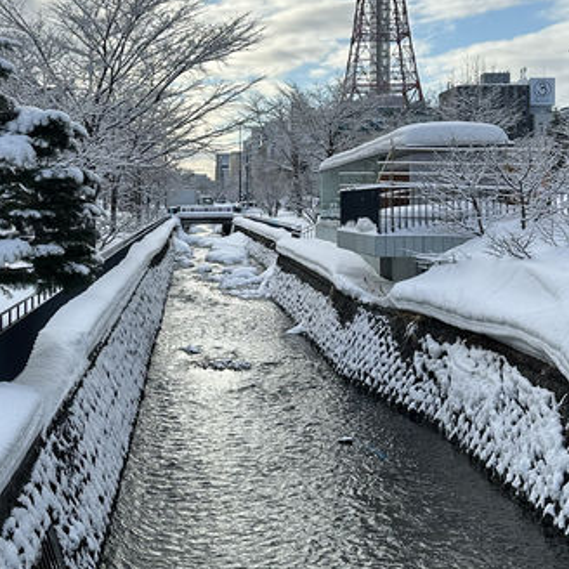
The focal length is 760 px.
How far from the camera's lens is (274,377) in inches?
720

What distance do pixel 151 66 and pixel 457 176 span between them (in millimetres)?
8644

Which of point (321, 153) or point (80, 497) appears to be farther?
point (321, 153)

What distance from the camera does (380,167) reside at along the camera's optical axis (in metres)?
20.3

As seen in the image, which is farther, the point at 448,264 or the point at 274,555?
the point at 448,264

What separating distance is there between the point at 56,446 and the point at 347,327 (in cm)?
1157

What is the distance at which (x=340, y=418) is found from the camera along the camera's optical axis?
15072mm

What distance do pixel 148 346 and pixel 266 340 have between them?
374 centimetres

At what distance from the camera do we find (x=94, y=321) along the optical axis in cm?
1344

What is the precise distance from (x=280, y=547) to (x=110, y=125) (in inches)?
526

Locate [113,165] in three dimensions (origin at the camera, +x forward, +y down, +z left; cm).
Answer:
(1898, -303, 435)

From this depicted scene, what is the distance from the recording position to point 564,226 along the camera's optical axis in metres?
16.6

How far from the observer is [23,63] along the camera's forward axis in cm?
1933

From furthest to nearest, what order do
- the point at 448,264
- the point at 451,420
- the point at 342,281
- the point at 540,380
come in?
the point at 342,281
the point at 448,264
the point at 451,420
the point at 540,380

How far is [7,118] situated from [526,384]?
8.60m

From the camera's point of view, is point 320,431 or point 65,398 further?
point 320,431

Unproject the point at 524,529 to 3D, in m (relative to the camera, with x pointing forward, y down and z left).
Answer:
(10.27, 3.04, -2.99)

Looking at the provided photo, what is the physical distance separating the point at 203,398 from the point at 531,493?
7459mm

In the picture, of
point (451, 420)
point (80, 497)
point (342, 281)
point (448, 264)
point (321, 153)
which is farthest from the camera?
point (321, 153)

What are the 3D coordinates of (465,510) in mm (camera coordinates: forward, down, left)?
(10917, 3011, -2414)

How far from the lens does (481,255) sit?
1636 cm

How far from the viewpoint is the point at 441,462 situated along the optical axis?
12.8 m

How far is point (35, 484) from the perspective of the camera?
7.77 meters
